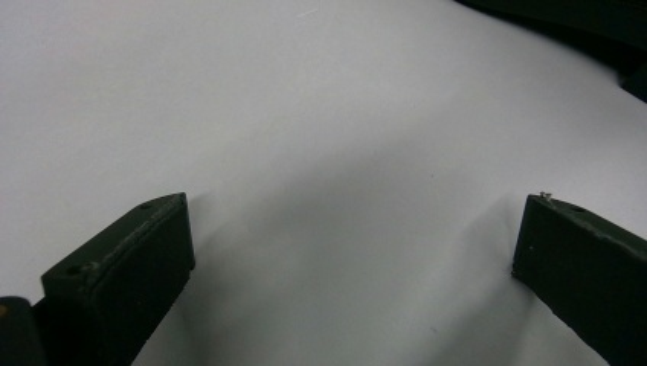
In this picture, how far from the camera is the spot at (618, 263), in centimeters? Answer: 6.7 cm
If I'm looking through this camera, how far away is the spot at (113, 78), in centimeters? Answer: 14.3 cm
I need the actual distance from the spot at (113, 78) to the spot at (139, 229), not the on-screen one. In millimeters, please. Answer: 107 mm
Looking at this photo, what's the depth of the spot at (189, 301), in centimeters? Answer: 10.7 cm
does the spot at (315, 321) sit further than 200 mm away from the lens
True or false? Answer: False
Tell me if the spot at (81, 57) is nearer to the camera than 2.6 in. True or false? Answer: False
